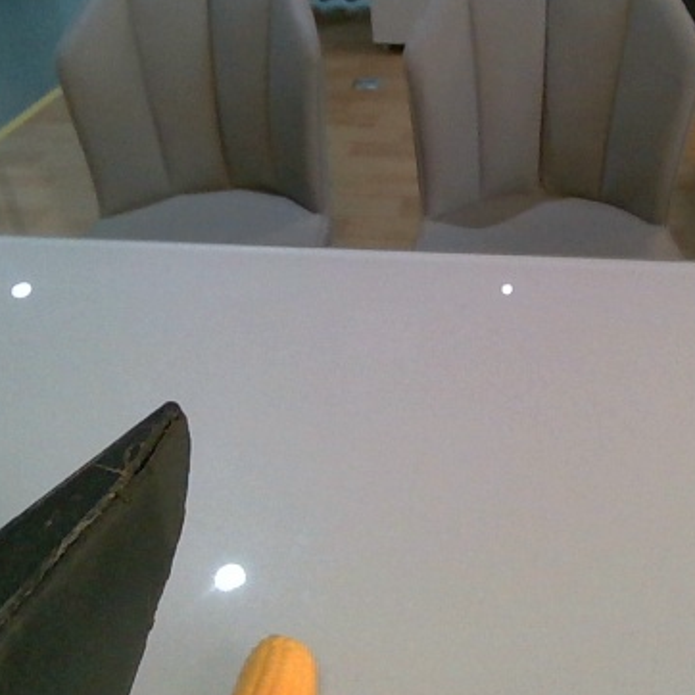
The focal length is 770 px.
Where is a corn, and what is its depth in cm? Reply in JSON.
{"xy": [275, 686], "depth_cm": 36.9}
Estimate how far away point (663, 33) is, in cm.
107.9
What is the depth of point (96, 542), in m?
0.076
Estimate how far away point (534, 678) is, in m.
0.424
